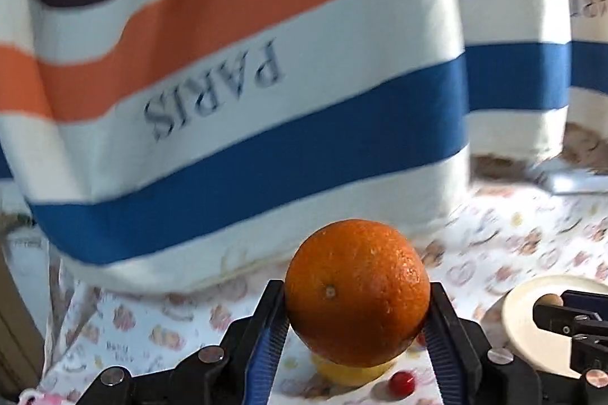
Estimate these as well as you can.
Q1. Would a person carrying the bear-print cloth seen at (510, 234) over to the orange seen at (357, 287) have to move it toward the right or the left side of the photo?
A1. Left.

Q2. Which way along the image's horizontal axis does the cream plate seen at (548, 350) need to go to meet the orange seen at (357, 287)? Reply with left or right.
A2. Left.

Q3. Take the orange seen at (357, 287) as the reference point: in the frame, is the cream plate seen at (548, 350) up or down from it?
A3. Down.

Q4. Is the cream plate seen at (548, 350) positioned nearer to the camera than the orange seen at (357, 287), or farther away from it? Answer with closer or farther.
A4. Farther.

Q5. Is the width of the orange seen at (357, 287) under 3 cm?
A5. No.

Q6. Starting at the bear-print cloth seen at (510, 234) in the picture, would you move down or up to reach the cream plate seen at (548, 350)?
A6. Down.

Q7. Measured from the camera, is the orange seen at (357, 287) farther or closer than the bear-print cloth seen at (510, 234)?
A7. Closer.

